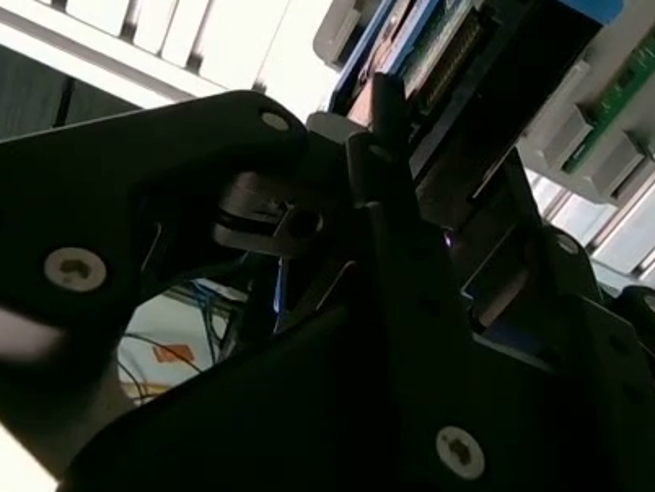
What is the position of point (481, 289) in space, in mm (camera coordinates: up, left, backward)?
(-9, -32, -131)

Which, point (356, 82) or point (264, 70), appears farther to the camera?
point (264, 70)

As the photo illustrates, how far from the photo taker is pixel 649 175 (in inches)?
13.56

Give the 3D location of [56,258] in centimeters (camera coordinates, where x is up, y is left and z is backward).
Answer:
(-0.1, 3.0, -7.4)

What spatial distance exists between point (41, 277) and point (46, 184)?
0.016 meters

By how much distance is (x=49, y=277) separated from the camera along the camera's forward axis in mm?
72

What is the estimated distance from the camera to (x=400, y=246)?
93 mm

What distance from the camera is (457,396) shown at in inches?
2.93

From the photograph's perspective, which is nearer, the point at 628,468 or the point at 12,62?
the point at 628,468

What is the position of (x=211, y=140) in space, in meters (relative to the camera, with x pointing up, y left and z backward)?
(0.016, 0.018, -0.101)

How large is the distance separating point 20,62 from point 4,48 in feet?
0.129

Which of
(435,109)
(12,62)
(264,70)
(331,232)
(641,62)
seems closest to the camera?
(331,232)

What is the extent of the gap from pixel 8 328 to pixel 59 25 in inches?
13.88

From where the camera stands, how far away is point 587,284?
114 millimetres

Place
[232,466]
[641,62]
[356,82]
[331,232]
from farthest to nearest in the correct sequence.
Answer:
[641,62], [356,82], [331,232], [232,466]

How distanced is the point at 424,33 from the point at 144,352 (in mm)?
1492

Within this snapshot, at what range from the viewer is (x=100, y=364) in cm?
7.5

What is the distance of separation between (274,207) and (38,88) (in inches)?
54.41

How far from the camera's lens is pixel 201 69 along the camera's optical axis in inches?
14.85

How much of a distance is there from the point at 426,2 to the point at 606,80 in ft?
0.721

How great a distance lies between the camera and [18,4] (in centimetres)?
36.6

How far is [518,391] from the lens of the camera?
8.6 cm

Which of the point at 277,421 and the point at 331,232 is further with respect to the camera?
the point at 331,232
